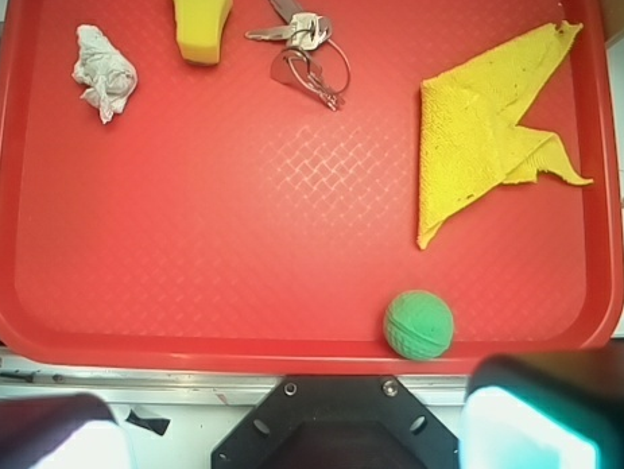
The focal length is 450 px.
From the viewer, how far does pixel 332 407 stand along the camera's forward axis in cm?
25.0

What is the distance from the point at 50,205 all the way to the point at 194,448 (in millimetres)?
180

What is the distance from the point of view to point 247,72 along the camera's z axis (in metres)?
0.291

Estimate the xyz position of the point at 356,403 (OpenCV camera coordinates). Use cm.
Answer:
(2.5, 9.6, 25.1)

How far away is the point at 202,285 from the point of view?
0.908 ft

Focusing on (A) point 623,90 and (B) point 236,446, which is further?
(A) point 623,90

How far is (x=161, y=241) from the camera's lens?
0.278 meters

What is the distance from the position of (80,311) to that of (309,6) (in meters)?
0.250

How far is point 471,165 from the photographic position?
0.869ft

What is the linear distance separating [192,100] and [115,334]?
0.517ft

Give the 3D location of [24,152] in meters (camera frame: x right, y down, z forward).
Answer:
(-0.189, -0.054, 0.281)

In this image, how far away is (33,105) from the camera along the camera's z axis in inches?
11.23

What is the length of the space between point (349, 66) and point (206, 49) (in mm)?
92

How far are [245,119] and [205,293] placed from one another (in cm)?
11.4

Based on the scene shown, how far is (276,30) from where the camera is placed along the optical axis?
0.292 m

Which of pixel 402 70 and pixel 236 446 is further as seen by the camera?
pixel 402 70

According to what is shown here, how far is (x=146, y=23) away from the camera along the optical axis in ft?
0.961

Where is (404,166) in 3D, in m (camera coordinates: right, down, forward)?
(0.060, -0.044, 0.287)

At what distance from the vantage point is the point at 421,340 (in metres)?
0.253

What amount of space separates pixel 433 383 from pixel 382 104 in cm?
18.1
